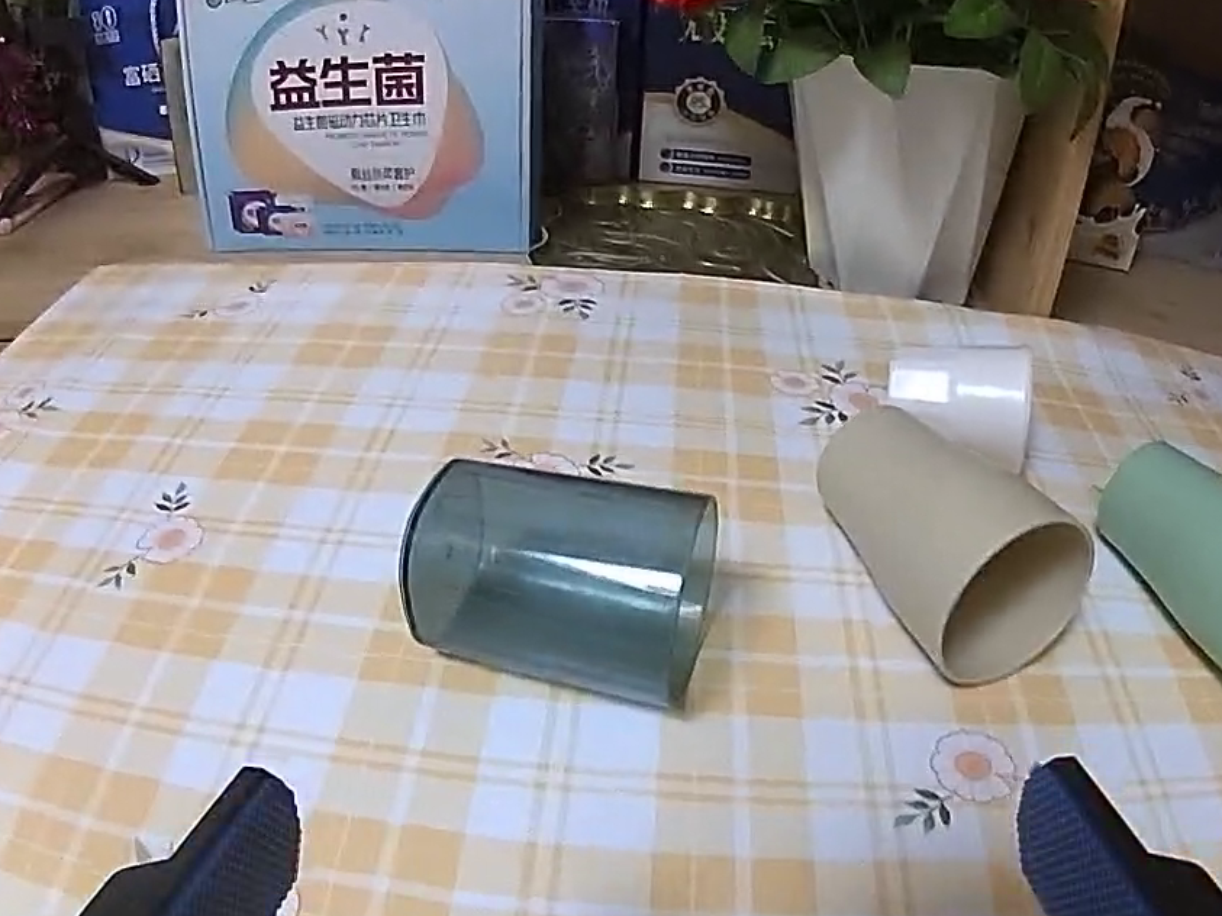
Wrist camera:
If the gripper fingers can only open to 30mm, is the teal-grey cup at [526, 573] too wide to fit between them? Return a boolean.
True
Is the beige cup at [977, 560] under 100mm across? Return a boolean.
True
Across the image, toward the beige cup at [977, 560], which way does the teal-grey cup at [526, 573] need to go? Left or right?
Right
